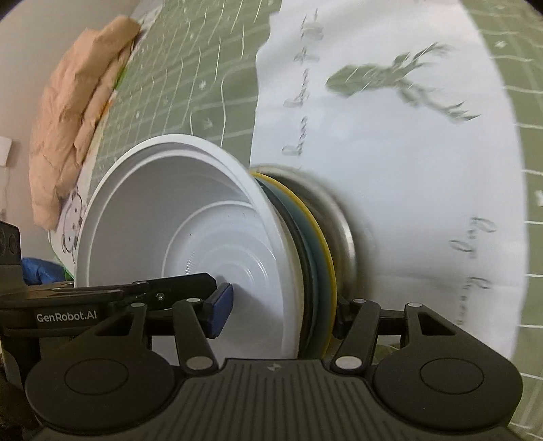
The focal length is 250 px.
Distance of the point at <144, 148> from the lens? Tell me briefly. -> The range from the camera to the point at <144, 148> is 10.1 centimeters.
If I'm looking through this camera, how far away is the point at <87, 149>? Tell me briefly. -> The point at <87, 149> sits 59.3 centimeters from the camera.
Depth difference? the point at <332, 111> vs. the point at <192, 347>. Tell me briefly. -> The depth of the point at <332, 111> exceeds that of the point at <192, 347> by 18.3 centimeters.
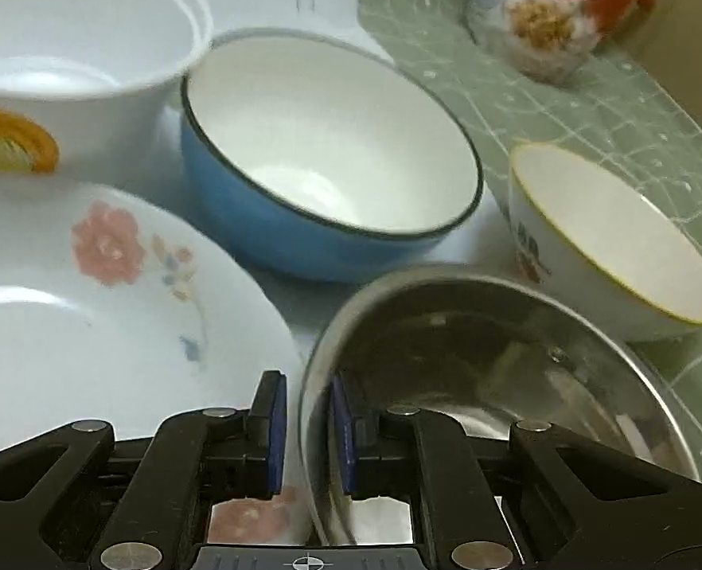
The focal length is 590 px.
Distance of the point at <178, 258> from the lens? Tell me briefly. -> The range from the camera to the point at <178, 258> is 21.8 centimeters.
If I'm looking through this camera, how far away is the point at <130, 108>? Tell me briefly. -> The point at <130, 108> sits 20.6 centimeters from the camera.
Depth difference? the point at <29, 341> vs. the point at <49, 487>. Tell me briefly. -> The depth of the point at <29, 341> exceeds that of the point at <49, 487> by 12.2 centimeters.
